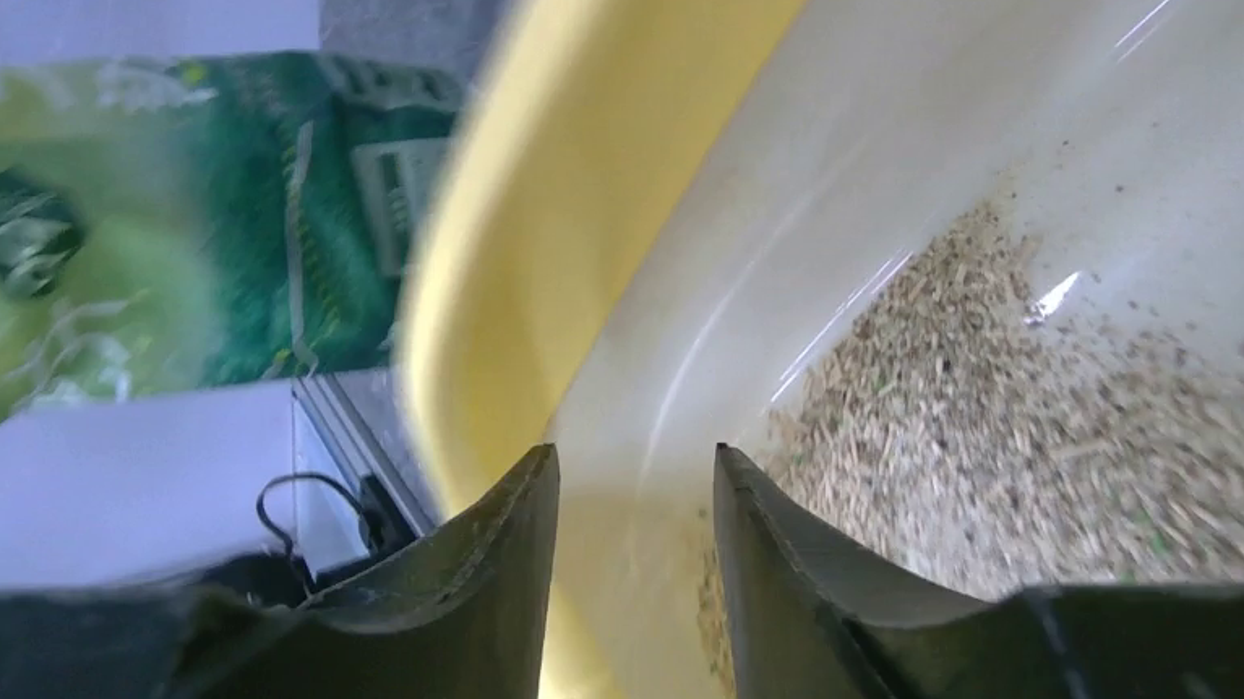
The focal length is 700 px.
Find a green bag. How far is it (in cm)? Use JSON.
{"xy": [195, 190], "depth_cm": 20.0}
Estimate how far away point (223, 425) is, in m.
0.713
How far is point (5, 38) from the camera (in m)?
0.466
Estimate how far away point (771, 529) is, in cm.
9.5
